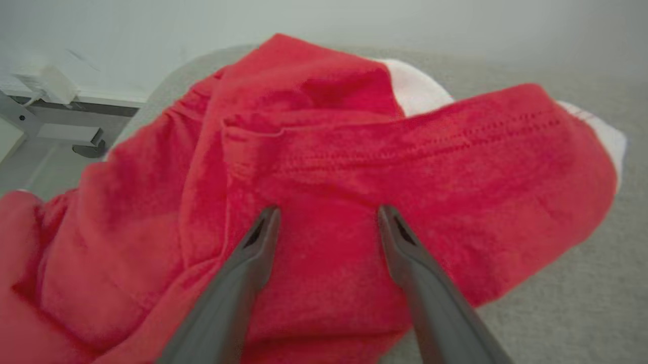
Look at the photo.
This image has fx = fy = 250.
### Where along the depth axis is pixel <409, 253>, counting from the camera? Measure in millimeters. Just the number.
83

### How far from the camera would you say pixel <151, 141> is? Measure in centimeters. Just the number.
14.4

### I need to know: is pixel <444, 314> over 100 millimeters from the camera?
no

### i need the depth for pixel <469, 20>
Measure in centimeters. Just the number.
30.7

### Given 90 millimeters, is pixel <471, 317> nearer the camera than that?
yes

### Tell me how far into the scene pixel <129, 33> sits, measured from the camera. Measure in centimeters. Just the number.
52.8

